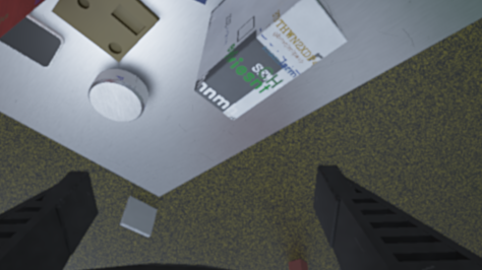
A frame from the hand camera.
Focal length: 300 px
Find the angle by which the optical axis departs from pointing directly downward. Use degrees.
46 degrees
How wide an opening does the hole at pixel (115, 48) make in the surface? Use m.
0.018 m
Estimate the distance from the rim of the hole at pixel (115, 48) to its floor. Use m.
0.007 m
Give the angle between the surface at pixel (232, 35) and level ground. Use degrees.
90 degrees
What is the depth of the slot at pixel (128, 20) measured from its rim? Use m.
0.006 m
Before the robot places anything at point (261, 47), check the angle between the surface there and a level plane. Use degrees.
0 degrees
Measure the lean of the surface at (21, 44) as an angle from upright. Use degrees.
90 degrees
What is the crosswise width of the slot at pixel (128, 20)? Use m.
0.021 m
